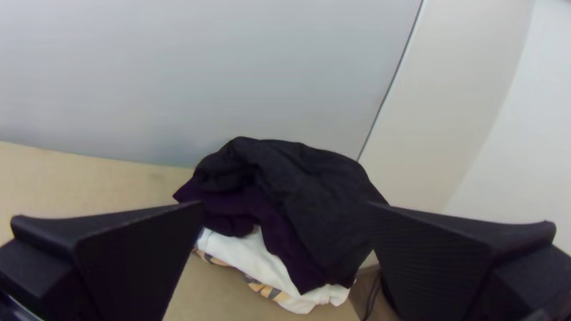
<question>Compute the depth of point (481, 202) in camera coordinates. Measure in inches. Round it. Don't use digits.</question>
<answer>forty-six inches</answer>
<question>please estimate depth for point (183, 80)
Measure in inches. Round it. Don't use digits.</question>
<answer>twenty inches</answer>
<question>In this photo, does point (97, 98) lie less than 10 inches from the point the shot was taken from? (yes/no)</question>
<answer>no</answer>
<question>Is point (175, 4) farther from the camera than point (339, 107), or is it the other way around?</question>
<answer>point (339, 107)</answer>
